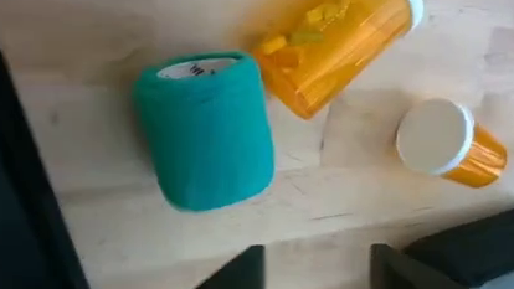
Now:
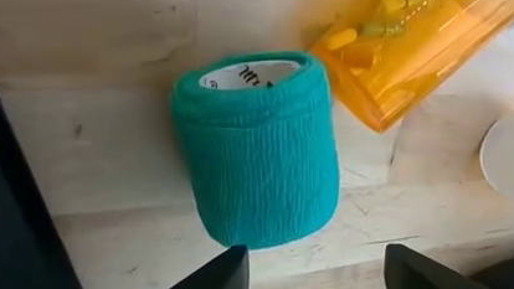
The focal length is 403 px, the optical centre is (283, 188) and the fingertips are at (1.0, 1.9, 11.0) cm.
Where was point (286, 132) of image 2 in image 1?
[227, 108]
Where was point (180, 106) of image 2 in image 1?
[142, 91]
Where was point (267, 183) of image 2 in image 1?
[214, 152]
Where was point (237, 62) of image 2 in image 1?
[187, 60]
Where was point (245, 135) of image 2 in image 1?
[195, 111]
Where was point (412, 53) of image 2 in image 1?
[329, 54]
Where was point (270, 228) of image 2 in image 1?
[217, 192]
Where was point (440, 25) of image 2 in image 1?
[349, 33]
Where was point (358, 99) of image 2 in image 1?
[288, 93]
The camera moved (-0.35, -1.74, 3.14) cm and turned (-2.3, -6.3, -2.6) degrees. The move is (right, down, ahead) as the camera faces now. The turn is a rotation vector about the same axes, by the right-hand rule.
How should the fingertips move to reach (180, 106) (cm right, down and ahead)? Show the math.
Match in image 1: (142, 91)
Lens distortion: small
Without the rotation = (142, 91) rotated by (2.3, 6.3, 2.6) degrees = (194, 72)
Disparity in y = 72 - 106 = -34 px
Pixels from centre = 72 - 188 = -116 px
Depth = (focal length · move down - pixels from centre · move ahead) / disparity = (403 · (-1.74) - (-116) · 3.14) / (-34) = (-701.22 - (-364.24)) / (-34) = -336.98 / (-34) = 9.9 cm
Right of the camera = (x - centre x) · depth / focal length = (180 - 283) · 9.9 / 403 = -2.5 cm
Down from the camera = (y - centre y) · depth / focal length = (106 - 188) · 9.9 / 403 = -2.0 cm
From the fingertips = (right, down, depth) - fingertips = (-2.5, -2.0, 9.9) - (1.0, 1.9, 11.0) = (-3.5, -3.9, -1.1) cm
Between the fingers? no
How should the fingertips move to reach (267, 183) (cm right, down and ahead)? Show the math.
Match in image 1: (214, 152)
Lens distortion: small
Without the rotation = (214, 152) rotated by (2.3, 6.3, 2.6) degrees = (261, 134)
Disparity in y = 134 - 183 = -49 px
Pixels from centre = 134 - 188 = -54 px
Depth = (focal length · move down - pixels from centre · move ahead) / disparity = (403 · (-1.74) - (-54) · 3.14) / (-49) = (-701.22 - (-169.56)) / (-49) = -531.66 / (-49) = 10.9 cm
Right of the camera = (x - centre x) · depth / focal length = (267 - 283) · 10.9 / 403 = -0.4 cm
Down from the camera = (y - centre y) · depth / focal length = (183 - 188) · 10.9 / 403 = -0.1 cm
From the fingertips = (right, down, depth) - fingertips = (-0.4, -0.1, 10.9) - (1.0, 1.9, 11.0) = (-1.4, -2.0, -0.1) cm
Between the fingers? no
